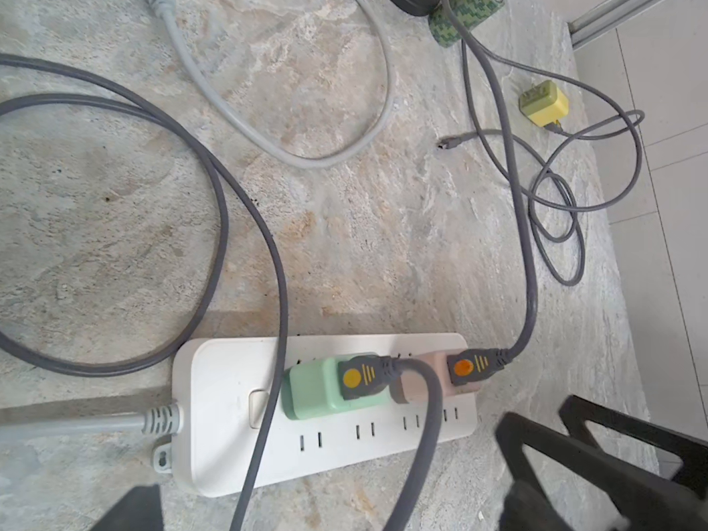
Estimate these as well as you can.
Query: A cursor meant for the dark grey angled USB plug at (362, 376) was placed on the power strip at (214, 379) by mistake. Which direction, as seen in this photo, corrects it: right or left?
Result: right
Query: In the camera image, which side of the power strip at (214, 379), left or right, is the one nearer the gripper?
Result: right
